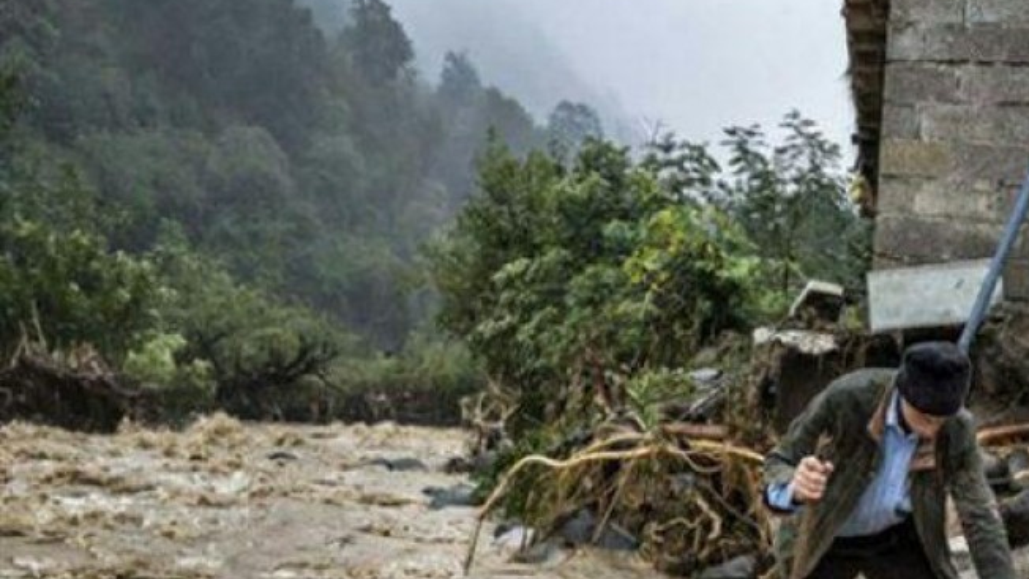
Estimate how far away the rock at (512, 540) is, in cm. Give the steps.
Endpoints: (494, 537), (533, 537)
Actual size ≈ 29.8 cm
Size in pixels = 533 - 494 = 39 px
Focal length ≈ 1230 px
Distance = focal length * actual size / size in pixels = 1230 * 29.8 / 39 = 939.8 cm
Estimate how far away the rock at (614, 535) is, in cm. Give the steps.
Endpoints: (595, 543), (638, 543)
Actual size ≈ 30.6 cm
Size in pixels = 638 - 595 = 43 px
Distance = focal length * actual size / size in pixels = 1230 * 30.6 / 43 = 875.3 cm
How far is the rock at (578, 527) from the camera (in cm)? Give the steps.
Endpoints: (576, 509), (576, 547)
Actual size ≈ 27.3 cm
Size in pixels = 547 - 509 = 38 px
Distance = focal length * actual size / size in pixels = 1230 * 27.3 / 38 = 883.7 cm
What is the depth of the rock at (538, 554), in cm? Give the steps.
Endpoints: (511, 560), (566, 551)
Actual size ≈ 40.3 cm
Size in pixels = sqrt((566 - 511)^2 + (560 - 551)^2) = 56 px
Distance = focal length * actual size / size in pixels = 1230 * 40.3 / 56 = 885.2 cm
